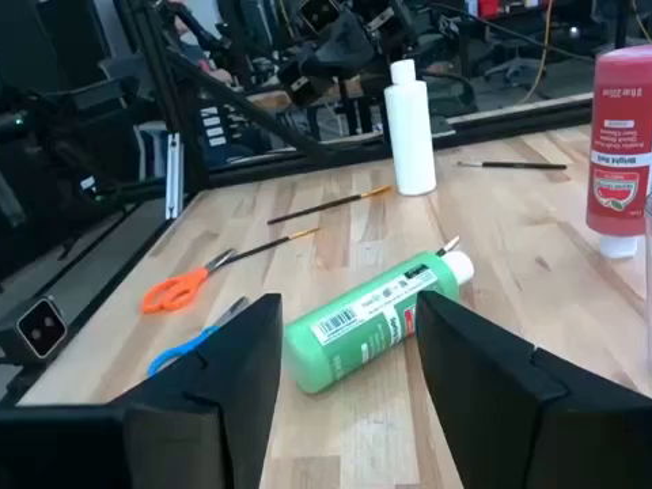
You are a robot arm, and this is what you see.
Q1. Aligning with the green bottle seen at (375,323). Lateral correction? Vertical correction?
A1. 29 millimetres to the right and 104 millimetres down should do it.

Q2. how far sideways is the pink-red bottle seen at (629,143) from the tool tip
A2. Probably 211 millimetres to the right.

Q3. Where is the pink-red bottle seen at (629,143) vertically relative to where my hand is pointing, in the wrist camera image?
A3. Nudge it 11 millimetres up.

